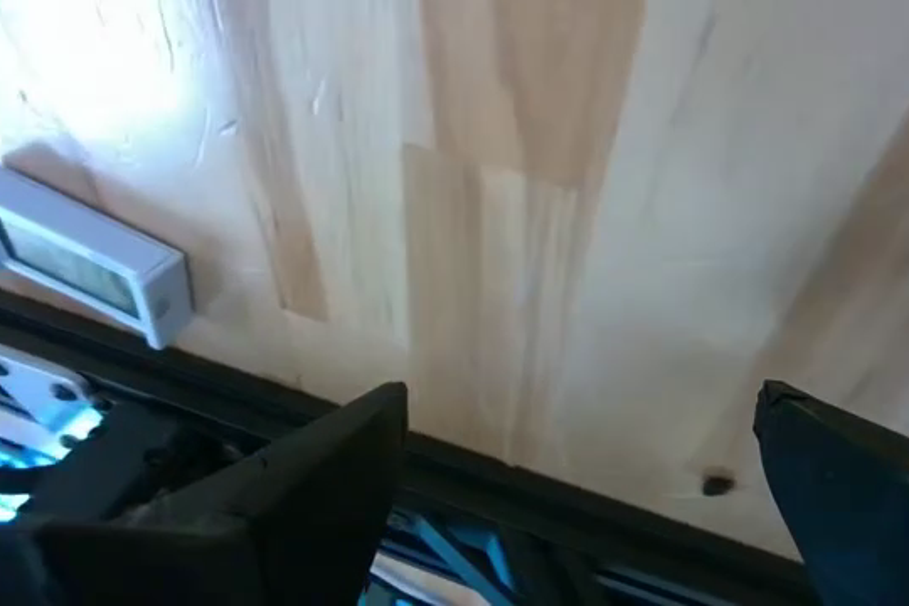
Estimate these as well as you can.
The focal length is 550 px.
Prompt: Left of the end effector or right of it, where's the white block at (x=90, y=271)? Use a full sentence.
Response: Relative to the gripper, the white block at (x=90, y=271) is on the left.

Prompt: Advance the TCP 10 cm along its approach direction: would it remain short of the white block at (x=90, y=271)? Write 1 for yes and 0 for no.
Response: 0

